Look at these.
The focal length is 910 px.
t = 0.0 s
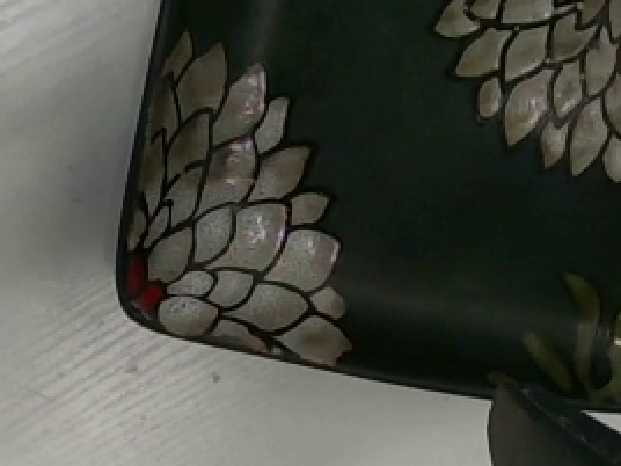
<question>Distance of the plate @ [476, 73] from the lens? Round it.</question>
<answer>11 in.</answer>
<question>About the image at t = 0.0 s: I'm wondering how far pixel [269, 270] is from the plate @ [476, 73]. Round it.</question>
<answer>3 in.</answer>
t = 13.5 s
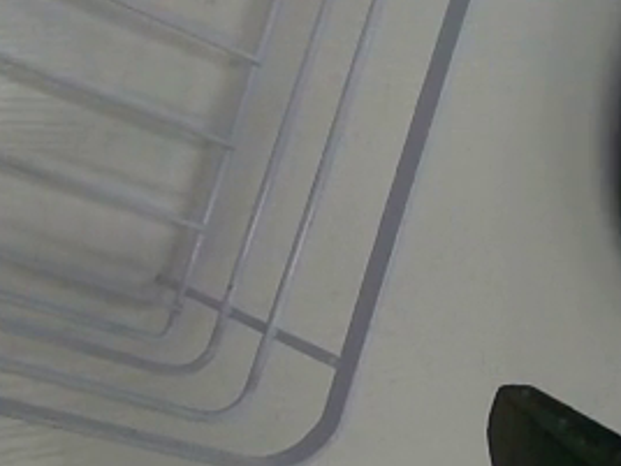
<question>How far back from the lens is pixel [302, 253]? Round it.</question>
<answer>14 in.</answer>
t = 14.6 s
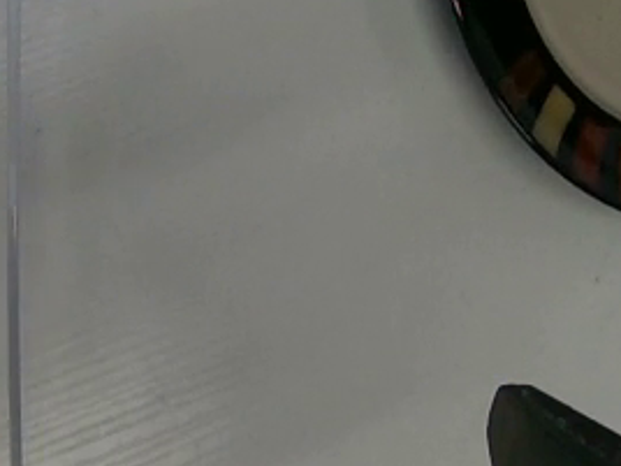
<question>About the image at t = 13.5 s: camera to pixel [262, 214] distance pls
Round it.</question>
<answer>14 in.</answer>
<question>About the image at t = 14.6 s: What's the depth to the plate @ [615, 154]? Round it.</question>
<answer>13 in.</answer>
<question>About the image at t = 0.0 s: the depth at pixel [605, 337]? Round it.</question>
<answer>12 in.</answer>
